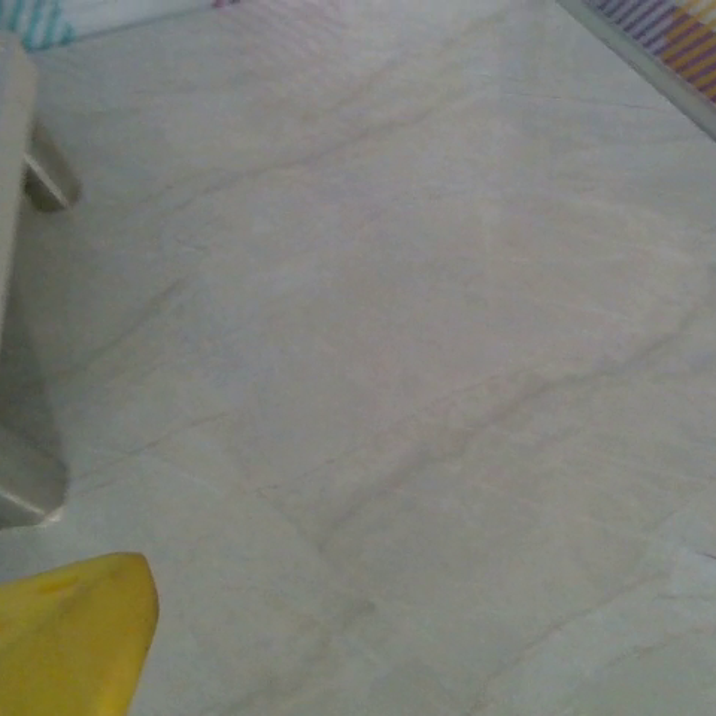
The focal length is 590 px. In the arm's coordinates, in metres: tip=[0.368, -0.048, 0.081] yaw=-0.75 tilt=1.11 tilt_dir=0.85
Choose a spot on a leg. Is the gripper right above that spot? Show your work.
Leg: at (11, 484)
Spot straight below the gripper: (458, 664)
Gap right in the image ≈ -0.125 m
Gap up in the image ≈ 0.045 m
Image right, in the arm's axes = (cos(yaw), sin(yaw)) = (cos(-0.75), sin(-0.75)) = (0.732, -0.682)
Image up, in the arm's axes = (-sin(yaw), cos(yaw)) = (0.682, 0.732)
Move = gap right × image right + gap up × image up = -0.125 × (0.732, -0.682) + 0.045 × (0.682, 0.732) = (-0.061, 0.118) m
Goal = tip + move = (0.368, -0.048) + (-0.061, 0.118) = (0.307, 0.070) m
Distance to move = √((-0.061)² + 0.118²) = 0.133 m
Lined up (within 0.02 m)? 0.133 ≥ 0.02, so no
